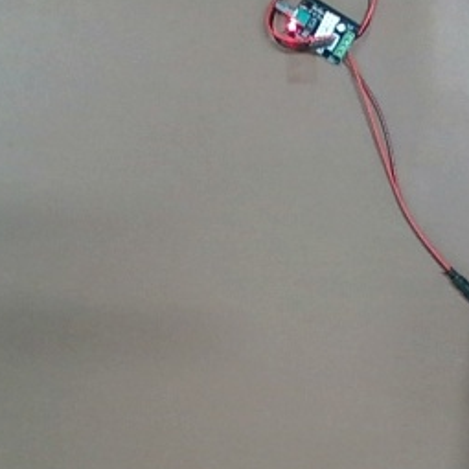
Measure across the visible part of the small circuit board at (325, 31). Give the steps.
Physical span ≈ 5.0 cm
Edge pixels: (293, 12), (350, 46)
Span in pixels = √((350 - 293)² + (46 - 12)²) = 66 px
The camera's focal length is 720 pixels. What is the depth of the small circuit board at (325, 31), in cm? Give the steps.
Depth = focal length × physical span / span in pixels = 720 × 5.0 / 66 = 54.5 cm
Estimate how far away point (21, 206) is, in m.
0.565
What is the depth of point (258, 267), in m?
0.578
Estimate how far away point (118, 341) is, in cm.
58.3
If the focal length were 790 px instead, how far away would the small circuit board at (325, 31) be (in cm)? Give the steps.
Depth = focal length × physical span / span in pixels = 790 × 5.0 / 66 = 59.8 cm
